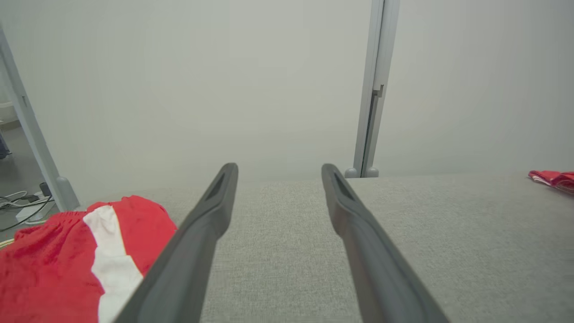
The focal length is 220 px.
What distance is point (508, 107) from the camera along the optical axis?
64.5 centimetres

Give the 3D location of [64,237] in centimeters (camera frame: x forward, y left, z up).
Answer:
(23.9, 25.5, -9.4)

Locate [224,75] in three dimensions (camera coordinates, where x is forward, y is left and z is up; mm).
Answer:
(587, 165, 215)

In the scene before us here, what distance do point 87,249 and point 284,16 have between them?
58.3 cm

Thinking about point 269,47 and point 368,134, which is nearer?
point 269,47

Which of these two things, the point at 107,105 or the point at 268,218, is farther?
the point at 107,105

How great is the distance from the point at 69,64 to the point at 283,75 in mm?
576

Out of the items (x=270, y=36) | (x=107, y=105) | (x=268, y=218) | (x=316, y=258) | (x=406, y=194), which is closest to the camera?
(x=316, y=258)

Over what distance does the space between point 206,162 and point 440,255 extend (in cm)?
62.6

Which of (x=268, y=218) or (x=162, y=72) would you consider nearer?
(x=268, y=218)

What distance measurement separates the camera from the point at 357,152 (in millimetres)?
693

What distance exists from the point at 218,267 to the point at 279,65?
50.4 centimetres

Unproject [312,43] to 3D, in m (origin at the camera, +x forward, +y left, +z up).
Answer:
(0.563, -0.067, 0.289)

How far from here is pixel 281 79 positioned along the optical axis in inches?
23.46

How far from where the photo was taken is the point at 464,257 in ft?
0.754

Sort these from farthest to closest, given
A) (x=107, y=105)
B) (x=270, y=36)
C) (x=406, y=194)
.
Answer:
(x=107, y=105) > (x=270, y=36) > (x=406, y=194)

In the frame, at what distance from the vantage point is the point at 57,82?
0.574 m

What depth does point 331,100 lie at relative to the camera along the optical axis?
2.043 ft

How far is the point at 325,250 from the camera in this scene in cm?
24.7

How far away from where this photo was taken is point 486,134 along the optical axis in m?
0.680

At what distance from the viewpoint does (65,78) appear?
570mm

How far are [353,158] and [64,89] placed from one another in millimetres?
867

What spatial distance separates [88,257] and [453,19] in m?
0.857
